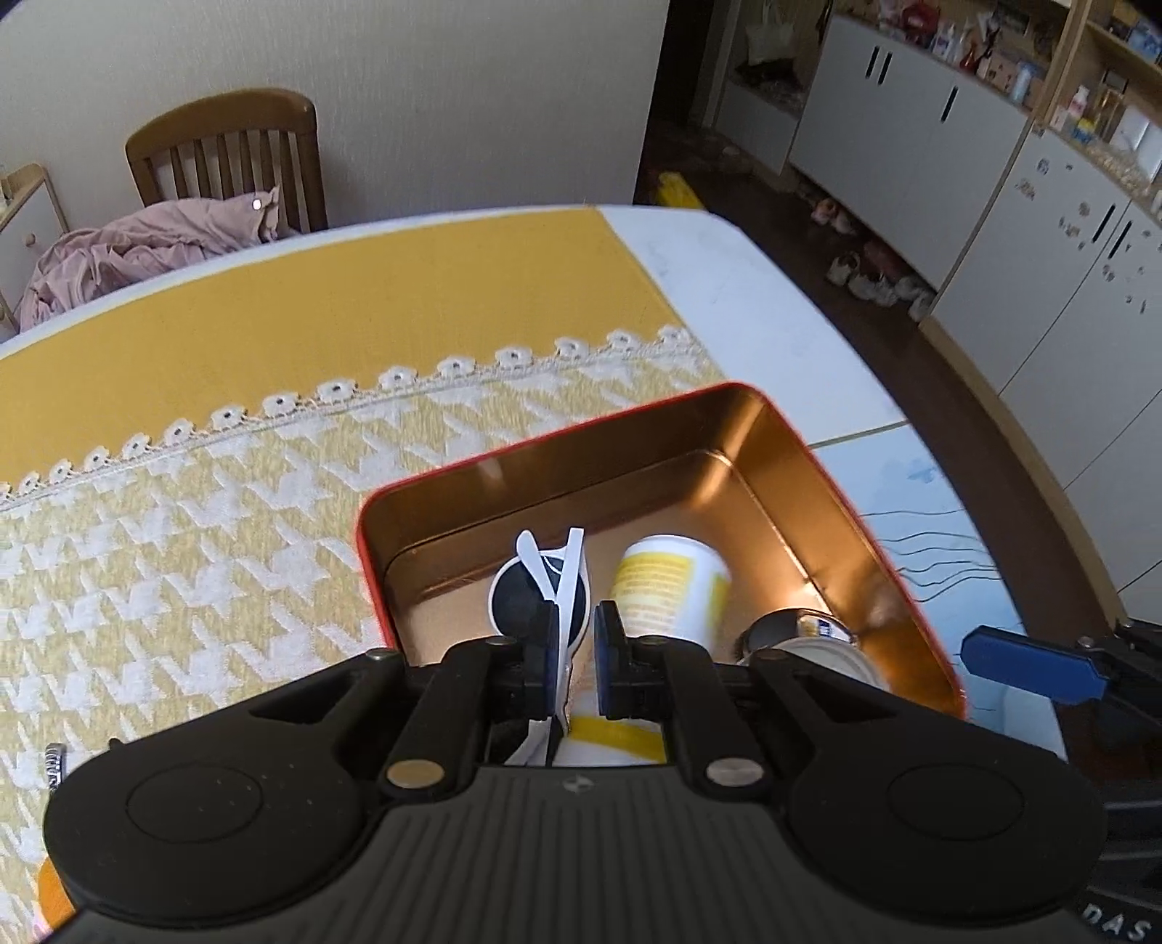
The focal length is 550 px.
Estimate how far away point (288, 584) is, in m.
0.23
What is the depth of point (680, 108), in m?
2.42
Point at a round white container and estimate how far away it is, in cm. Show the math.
Pixel: (672, 584)
Opposite edges: (614, 578), (726, 599)
Size in pixels = sqrt((726 - 614)^2 + (599 - 578)^2) = 114 px
Real size: about 4.3 cm
Distance from the camera = focal length * real size / size in pixels = 550 * 4.3 / 114 = 20.7 cm
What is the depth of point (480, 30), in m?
0.74
